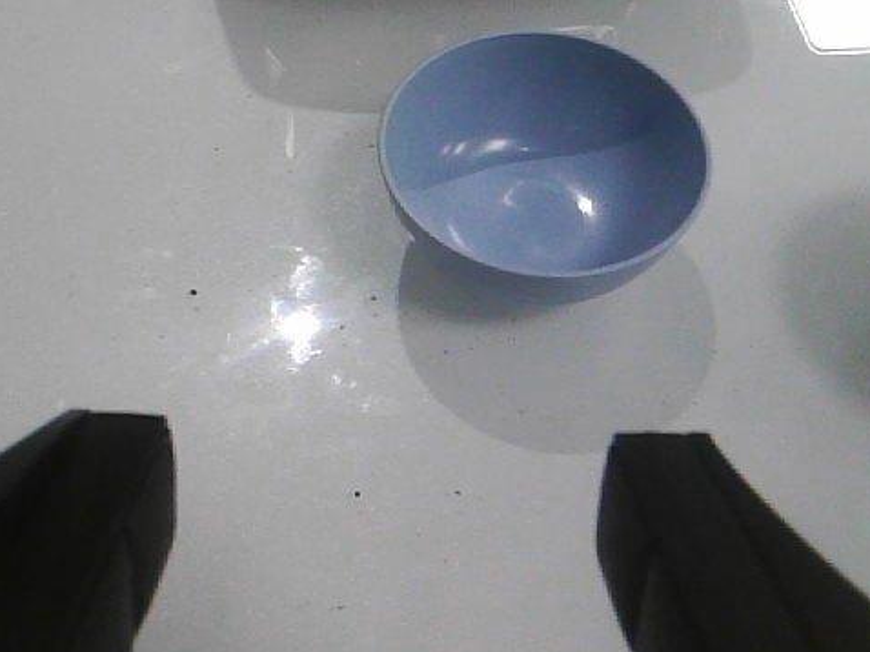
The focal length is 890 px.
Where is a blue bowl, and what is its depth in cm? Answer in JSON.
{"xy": [539, 153], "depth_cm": 42.5}
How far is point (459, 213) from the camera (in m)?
0.412
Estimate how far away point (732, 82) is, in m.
0.467
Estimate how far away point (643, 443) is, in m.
0.105
